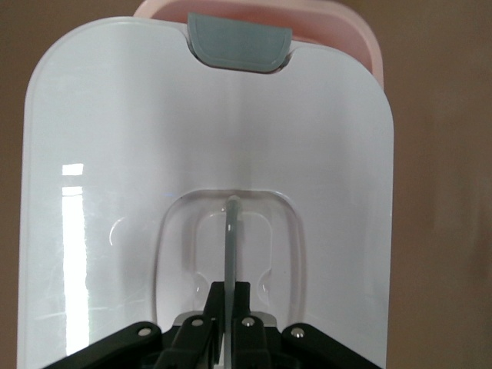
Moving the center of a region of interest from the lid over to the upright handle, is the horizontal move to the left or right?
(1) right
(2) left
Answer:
(1) right
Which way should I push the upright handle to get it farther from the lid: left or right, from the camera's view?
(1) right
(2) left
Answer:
(1) right
